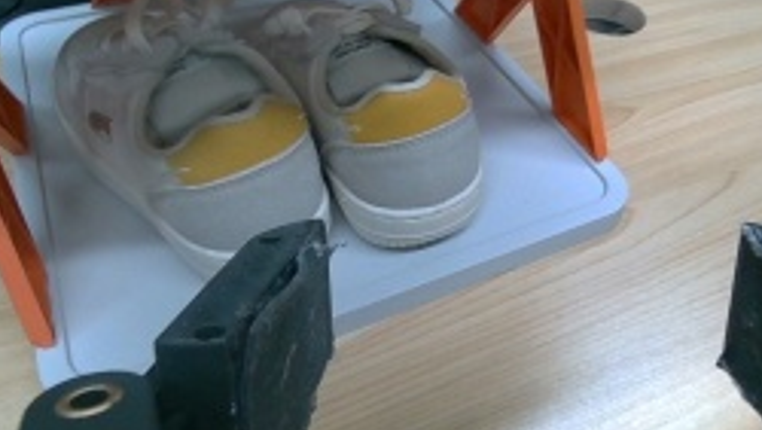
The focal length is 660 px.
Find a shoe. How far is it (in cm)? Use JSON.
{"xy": [391, 89], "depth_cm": 22.7}
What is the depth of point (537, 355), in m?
0.250
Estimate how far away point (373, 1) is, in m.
0.399
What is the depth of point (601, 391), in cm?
24.1
